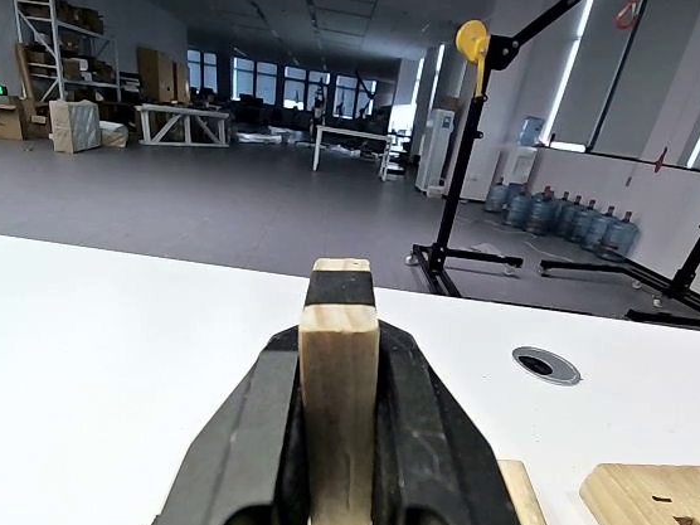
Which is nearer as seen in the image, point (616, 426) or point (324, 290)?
point (324, 290)

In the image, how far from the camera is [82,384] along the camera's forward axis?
25.1 centimetres

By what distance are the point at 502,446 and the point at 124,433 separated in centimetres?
23.9

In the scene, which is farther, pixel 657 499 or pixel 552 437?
pixel 552 437

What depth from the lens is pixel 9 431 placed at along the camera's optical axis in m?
0.209

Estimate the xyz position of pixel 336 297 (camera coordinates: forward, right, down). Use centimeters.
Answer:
(7.2, -0.3, 0.7)

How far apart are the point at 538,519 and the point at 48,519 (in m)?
0.230

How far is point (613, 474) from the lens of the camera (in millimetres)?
203

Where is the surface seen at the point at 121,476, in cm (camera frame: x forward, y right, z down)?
(19.3, -12.1, 11.3)

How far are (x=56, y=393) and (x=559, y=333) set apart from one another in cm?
45.7

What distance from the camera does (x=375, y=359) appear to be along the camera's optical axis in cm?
6.4

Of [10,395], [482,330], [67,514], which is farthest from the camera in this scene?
[482,330]

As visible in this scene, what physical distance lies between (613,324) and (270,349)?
51.5 centimetres

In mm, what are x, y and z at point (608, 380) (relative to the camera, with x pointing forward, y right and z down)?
(341, 236, 108)

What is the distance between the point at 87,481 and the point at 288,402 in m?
0.198

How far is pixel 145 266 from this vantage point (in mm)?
433

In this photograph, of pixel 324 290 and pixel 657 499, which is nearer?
pixel 324 290

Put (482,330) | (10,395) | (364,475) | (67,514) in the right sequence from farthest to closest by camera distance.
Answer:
(482,330), (10,395), (67,514), (364,475)

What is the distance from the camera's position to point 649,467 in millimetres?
211

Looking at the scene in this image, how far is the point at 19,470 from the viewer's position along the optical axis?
0.614 ft

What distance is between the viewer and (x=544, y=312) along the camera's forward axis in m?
0.464

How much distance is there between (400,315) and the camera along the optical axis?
1.326 feet

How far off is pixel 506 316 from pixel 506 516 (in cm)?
42.3
